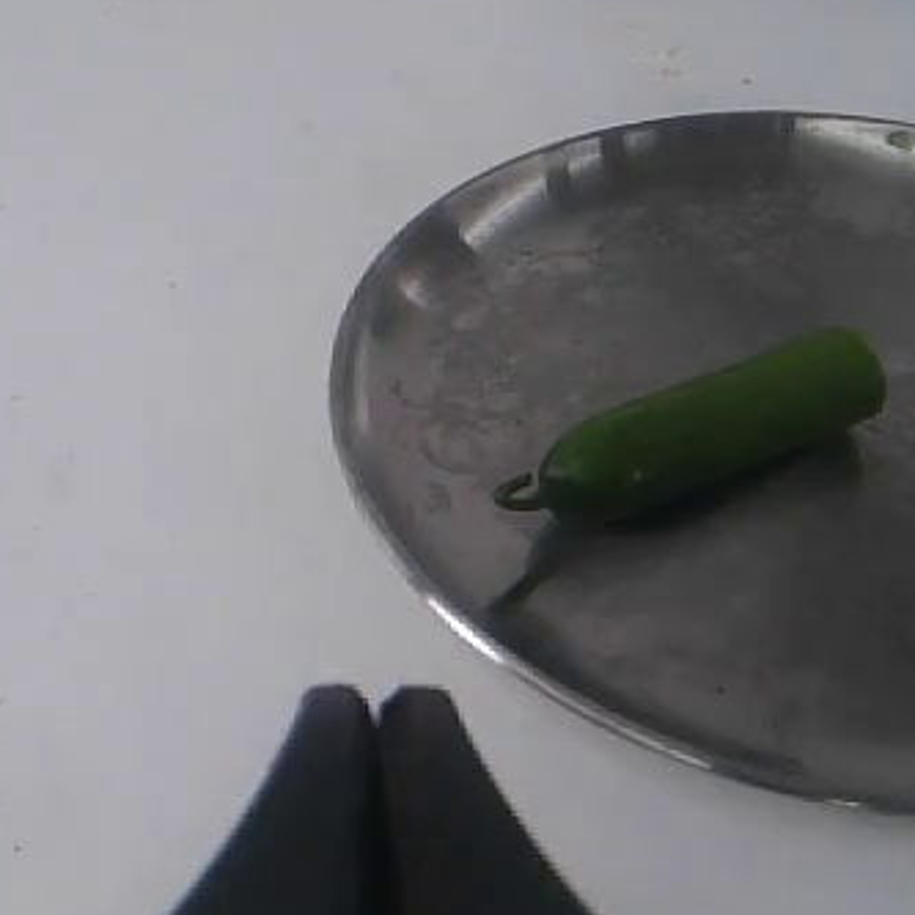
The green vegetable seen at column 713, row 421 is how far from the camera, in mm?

about 308 millimetres

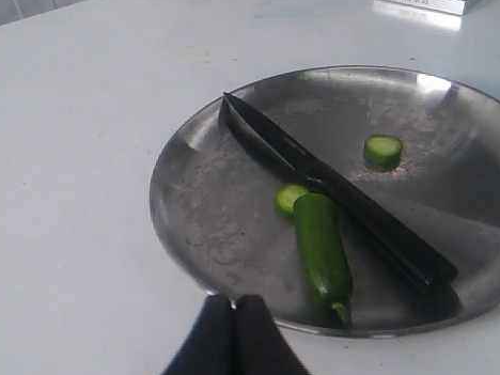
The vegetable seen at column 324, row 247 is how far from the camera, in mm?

about 280 millimetres

